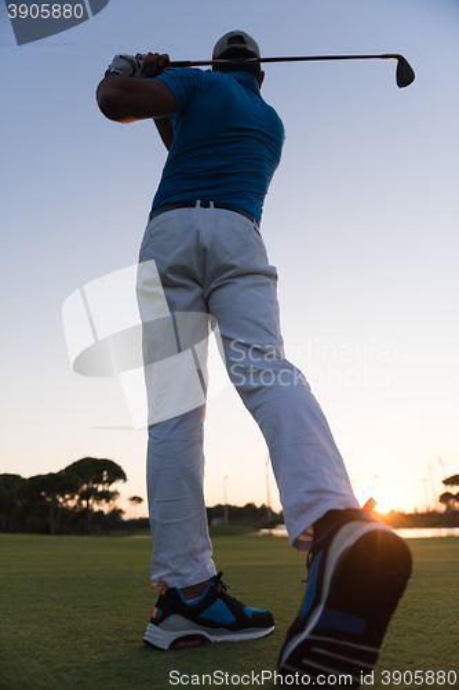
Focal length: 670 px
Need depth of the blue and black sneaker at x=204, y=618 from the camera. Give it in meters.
About 1.66m
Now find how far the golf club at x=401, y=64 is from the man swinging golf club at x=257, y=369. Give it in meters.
About 1.60m
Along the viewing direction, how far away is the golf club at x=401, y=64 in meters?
About 2.57m
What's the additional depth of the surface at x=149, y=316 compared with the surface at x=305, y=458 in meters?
About 0.37m
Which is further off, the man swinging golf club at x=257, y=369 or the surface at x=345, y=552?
The man swinging golf club at x=257, y=369
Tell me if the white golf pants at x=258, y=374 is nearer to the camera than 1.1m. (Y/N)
N
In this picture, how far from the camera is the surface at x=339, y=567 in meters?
About 1.27m
